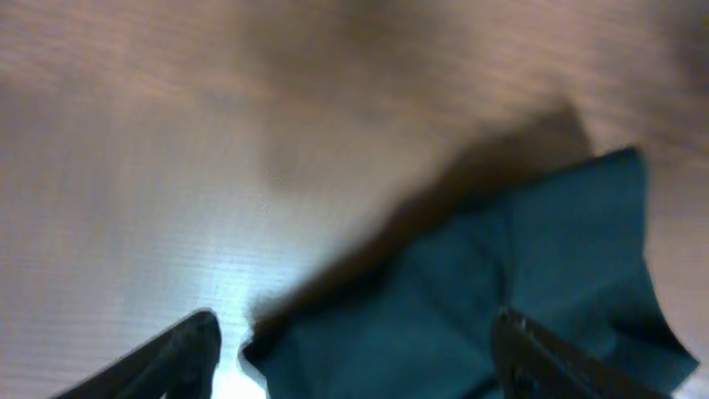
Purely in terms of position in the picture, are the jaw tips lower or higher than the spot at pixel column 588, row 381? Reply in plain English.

In the picture, the jaw tips appear higher than the spot at pixel column 588, row 381.

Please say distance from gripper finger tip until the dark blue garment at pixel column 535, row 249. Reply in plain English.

Measured at the fingertips, my distance to the dark blue garment is 12.8 centimetres.

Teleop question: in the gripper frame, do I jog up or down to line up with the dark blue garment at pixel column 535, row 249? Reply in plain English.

In the gripper frame, the vertical direction toward the dark blue garment at pixel column 535, row 249 is down.

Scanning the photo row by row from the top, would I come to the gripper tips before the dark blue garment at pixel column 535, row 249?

No.

